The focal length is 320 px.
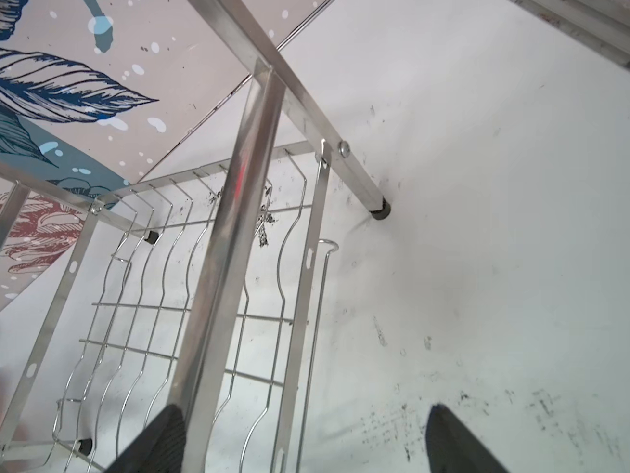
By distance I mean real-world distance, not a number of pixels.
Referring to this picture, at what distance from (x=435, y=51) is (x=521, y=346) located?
244mm

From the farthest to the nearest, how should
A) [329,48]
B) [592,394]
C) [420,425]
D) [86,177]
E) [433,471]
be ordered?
[86,177] > [329,48] > [420,425] > [592,394] > [433,471]

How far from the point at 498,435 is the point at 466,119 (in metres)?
0.20

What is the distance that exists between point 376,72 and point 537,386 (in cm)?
28.1

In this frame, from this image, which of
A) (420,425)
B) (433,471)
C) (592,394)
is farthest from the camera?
(420,425)

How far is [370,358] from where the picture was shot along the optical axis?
0.755 feet

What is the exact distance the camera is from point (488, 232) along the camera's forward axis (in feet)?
0.73

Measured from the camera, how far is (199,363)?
10.4 centimetres

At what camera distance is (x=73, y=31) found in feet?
1.27

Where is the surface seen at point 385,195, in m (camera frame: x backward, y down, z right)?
(-0.271, -0.032, 0.058)

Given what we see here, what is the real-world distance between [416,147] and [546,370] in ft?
0.56

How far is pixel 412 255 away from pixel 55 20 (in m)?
0.47

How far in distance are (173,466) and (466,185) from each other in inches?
9.16

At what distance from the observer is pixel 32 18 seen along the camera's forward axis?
0.37m

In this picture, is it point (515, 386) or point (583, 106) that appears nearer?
point (515, 386)

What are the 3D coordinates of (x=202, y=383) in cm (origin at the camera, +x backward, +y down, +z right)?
(-10.3, 4.4, -3.6)

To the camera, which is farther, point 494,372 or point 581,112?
point 581,112

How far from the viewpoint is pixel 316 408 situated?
9.31 inches

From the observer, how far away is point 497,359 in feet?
0.64

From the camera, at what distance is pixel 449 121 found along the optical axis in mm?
267

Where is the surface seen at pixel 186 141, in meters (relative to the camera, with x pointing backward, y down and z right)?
(-0.476, -0.132, -0.191)

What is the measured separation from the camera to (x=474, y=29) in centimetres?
28.6

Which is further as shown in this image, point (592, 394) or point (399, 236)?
point (399, 236)
